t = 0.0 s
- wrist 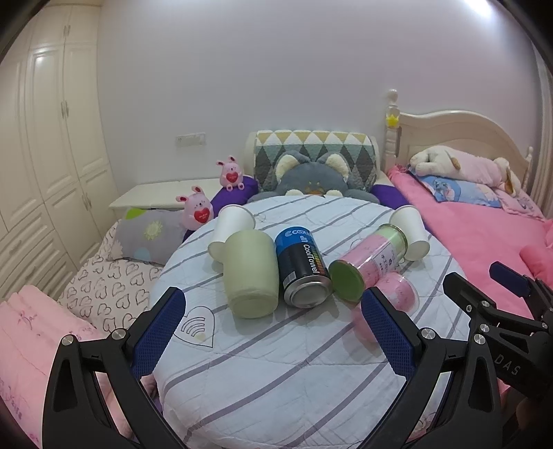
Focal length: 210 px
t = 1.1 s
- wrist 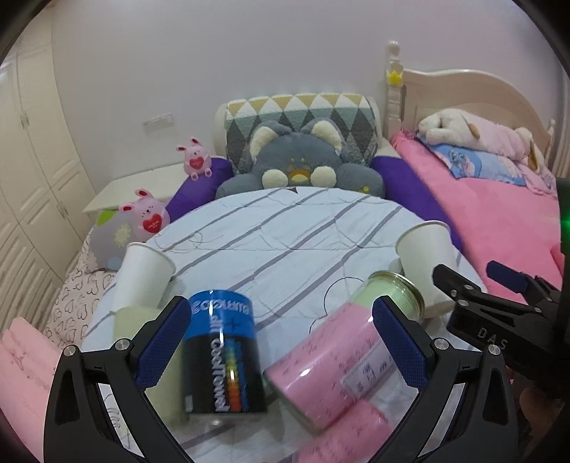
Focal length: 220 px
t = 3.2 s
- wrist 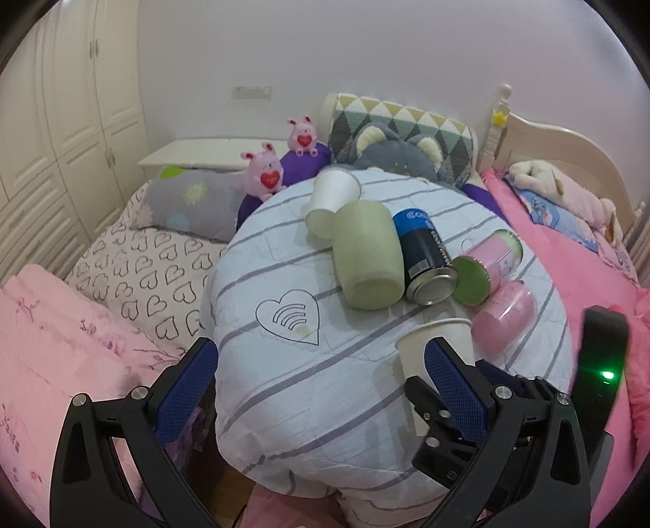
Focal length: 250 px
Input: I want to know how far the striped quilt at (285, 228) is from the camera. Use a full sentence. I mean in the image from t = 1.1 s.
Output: From the lens, the striped quilt at (285, 228) is about 308 mm away.
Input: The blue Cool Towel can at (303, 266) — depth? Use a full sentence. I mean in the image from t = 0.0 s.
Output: Along the camera's viewing axis, the blue Cool Towel can at (303, 266) is 249 mm out.
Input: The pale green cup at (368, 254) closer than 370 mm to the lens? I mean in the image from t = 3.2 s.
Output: Yes
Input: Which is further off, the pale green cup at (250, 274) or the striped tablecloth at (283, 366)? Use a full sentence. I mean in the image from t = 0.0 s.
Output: Measured from the camera, the farther of the pale green cup at (250, 274) and the striped tablecloth at (283, 366) is the pale green cup.
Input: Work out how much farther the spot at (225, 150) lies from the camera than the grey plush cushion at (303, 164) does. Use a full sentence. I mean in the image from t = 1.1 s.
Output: Relative to the camera, the spot at (225, 150) is deeper than the grey plush cushion at (303, 164) by 146 mm.
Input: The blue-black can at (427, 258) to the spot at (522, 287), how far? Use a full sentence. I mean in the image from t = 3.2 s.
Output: The vector from the blue-black can at (427, 258) to the spot at (522, 287) has a length of 123 mm.
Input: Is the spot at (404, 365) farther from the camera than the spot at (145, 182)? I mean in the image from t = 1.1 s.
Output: No
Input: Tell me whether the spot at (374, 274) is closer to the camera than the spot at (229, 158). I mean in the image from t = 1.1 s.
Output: Yes
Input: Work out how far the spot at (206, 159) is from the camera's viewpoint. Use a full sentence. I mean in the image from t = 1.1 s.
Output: The estimated depth of the spot at (206, 159) from the camera is 768 mm.
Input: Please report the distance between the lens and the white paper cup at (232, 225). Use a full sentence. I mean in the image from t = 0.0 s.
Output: Along the camera's viewing axis, the white paper cup at (232, 225) is 337 mm out.
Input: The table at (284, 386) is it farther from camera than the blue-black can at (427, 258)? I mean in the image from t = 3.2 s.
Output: No
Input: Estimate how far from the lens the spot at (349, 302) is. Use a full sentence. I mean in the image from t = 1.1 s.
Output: From the lens, the spot at (349, 302) is about 162 mm away.
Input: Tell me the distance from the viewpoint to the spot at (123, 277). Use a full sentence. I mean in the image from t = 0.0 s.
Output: From where the picture was taken, the spot at (123, 277) is about 871 mm away.
